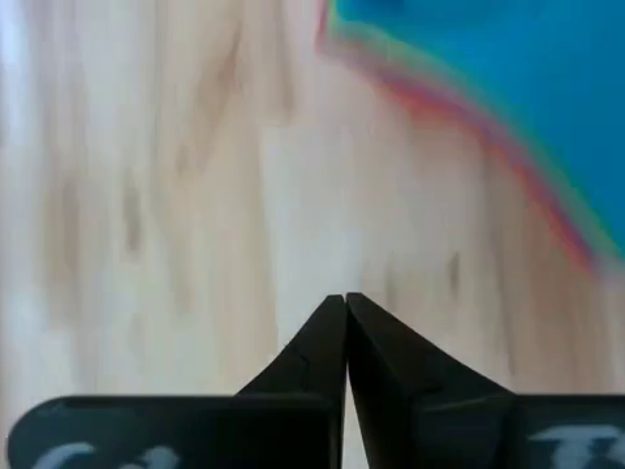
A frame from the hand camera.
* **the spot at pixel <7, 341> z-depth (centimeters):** 26.0
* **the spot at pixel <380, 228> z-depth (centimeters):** 17.8
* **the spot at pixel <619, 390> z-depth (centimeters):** 14.7
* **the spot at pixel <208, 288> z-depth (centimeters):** 20.8
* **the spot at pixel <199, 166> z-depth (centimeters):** 21.0
